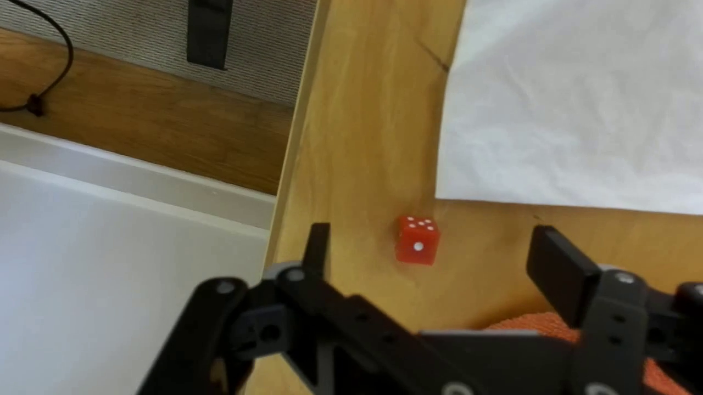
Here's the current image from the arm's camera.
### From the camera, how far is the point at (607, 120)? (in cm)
around 15.5cm

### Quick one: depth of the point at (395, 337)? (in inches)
around 3.4in

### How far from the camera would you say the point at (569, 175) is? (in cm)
around 16.2cm

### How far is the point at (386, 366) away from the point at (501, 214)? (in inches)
around 4.5in

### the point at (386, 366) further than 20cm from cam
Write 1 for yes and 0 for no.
0

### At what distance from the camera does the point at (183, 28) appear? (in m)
around 0.874m

